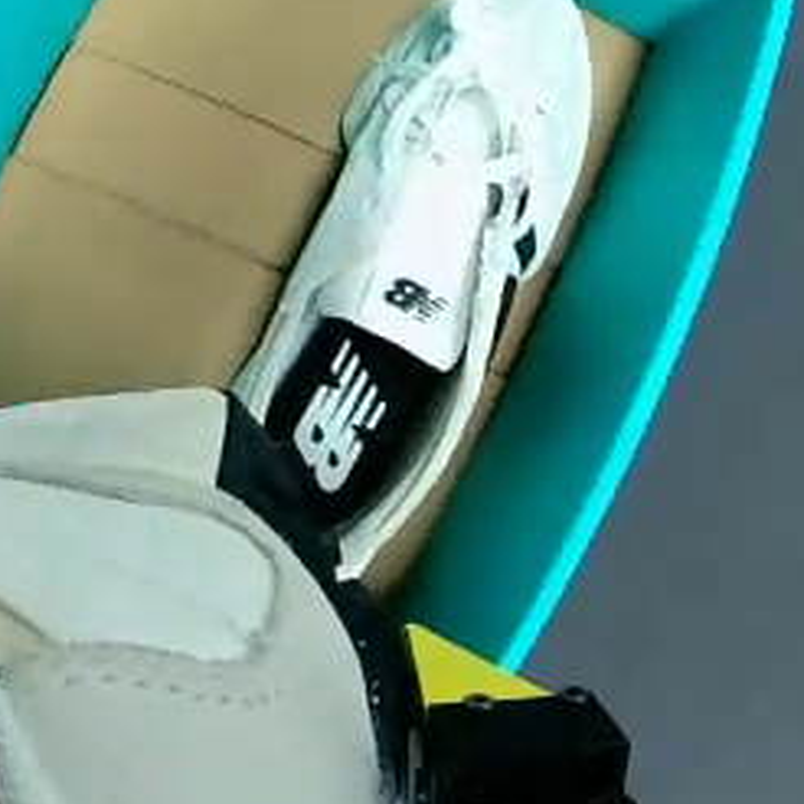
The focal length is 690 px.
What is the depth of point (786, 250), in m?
0.35
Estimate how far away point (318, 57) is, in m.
0.32
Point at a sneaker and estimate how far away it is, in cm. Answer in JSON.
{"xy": [465, 122], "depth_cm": 23.4}
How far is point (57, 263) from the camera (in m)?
0.32
